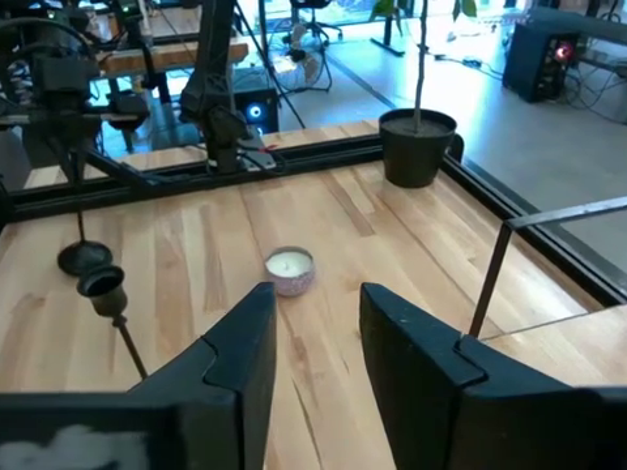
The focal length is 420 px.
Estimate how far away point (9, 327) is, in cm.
48.9
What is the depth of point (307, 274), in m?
0.496
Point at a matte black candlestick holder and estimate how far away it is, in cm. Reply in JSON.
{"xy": [101, 281], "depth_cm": 30.3}
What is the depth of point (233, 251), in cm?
58.4
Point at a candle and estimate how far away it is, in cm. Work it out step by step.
Location: (290, 263)
Opposite edges: (268, 271), (314, 271)
Size in the image = 314 - 268 = 46 px
True size ~ 5.4 cm
Distance = focal length * true size / size in the image = 420 * 5.4 / 46 = 49.3 cm
